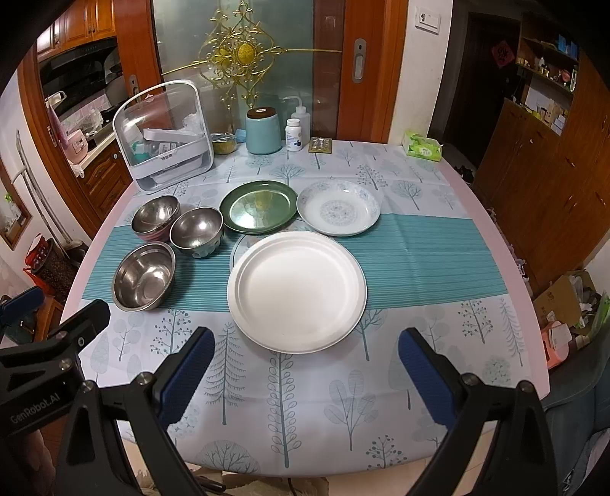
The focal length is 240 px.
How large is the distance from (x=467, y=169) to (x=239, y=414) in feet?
9.030

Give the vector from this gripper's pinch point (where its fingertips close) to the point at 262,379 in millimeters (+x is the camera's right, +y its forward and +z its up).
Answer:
(-63, 170, -129)

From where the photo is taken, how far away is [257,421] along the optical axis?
26.2 cm

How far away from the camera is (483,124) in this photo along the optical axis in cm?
181.2

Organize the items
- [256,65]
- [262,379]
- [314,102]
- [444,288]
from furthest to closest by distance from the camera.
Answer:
[314,102]
[256,65]
[444,288]
[262,379]

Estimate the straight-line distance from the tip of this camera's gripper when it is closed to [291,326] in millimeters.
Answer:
229

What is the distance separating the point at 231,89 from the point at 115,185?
1226 mm

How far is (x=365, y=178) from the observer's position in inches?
22.92

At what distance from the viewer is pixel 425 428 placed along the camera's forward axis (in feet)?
0.803

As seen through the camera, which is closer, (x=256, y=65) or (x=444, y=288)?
(x=444, y=288)

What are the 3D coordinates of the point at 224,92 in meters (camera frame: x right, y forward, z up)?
(-0.277, 0.599, 0.576)

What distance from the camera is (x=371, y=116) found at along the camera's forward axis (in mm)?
658

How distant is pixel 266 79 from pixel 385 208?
557 millimetres

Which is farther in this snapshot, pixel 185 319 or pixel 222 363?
pixel 185 319

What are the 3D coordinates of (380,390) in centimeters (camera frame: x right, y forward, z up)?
(10.7, 28.7, -18.4)

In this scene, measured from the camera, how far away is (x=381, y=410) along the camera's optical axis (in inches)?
10.63

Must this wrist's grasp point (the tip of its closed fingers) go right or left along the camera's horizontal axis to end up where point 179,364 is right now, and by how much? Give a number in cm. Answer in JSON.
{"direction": "left", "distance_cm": 5.4}

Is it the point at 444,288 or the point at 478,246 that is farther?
the point at 478,246

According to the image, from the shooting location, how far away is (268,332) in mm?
343

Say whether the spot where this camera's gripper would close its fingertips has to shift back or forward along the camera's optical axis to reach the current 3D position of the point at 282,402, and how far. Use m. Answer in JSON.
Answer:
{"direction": "forward", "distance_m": 0.151}

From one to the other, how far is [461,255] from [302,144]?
552 millimetres

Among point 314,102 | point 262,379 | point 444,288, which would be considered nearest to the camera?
point 262,379

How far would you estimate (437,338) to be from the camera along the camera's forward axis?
330mm

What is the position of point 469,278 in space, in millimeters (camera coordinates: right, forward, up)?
(338, 398, -32)

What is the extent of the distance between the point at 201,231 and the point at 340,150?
0.496m

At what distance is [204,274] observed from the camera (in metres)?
0.402

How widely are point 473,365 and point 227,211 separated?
0.575m
